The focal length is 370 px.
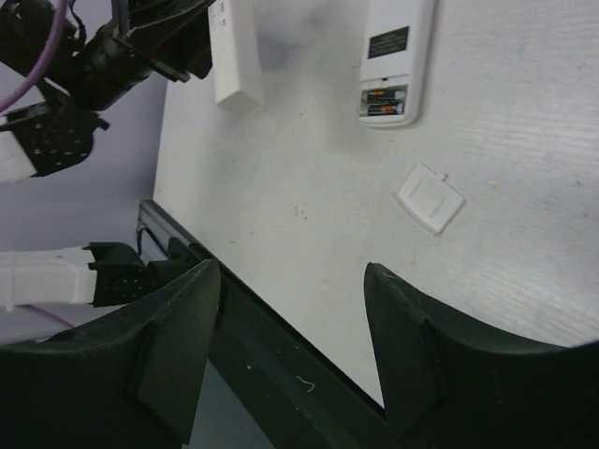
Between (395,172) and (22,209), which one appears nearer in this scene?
(395,172)

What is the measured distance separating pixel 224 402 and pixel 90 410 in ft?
1.630

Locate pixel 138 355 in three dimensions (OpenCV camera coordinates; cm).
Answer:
(-3.2, 2.7, 7.4)

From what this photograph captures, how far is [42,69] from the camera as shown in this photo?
32.5cm

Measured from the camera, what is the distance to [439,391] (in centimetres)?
7.4

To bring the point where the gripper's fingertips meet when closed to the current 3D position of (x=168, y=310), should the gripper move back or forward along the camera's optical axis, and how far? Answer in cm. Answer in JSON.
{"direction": "back", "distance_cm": 5.7}

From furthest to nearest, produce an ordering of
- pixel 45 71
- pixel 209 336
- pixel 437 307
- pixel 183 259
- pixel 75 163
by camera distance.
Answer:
pixel 183 259 → pixel 75 163 → pixel 45 71 → pixel 209 336 → pixel 437 307

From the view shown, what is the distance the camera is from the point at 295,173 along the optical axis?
38.9 centimetres

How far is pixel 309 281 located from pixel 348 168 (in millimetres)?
119

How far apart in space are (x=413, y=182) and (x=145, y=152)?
63.2cm

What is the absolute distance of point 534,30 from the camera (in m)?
0.216

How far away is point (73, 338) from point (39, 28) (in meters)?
0.368

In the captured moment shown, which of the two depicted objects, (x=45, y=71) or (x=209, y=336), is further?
(x=45, y=71)

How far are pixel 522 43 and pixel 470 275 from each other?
0.148 meters

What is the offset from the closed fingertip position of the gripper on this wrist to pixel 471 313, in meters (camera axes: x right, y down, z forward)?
(0.119, 0.042, 0.095)

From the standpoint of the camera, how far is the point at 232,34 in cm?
26.9

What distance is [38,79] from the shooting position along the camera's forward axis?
33.0cm

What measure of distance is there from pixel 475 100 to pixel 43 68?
14.16 inches

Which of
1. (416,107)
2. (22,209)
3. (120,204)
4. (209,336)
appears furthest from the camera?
(120,204)

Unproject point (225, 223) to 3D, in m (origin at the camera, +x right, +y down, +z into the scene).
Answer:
(-0.099, 0.000, 0.506)

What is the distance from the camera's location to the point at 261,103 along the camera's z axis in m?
0.273

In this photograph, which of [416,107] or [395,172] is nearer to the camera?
[416,107]

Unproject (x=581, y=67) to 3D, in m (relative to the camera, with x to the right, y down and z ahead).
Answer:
(0.155, -0.085, 0.198)

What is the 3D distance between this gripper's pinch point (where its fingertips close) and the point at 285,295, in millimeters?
257

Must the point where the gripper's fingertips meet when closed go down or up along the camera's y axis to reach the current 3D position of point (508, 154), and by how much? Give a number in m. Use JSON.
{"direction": "up", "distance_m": 0.061}

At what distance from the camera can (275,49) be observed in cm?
41.8

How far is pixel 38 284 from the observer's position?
0.423 m
